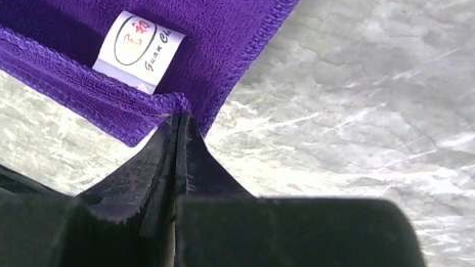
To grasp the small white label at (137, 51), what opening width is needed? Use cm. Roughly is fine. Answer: Around 3 cm
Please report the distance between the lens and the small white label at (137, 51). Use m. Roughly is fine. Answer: Around 0.15 m
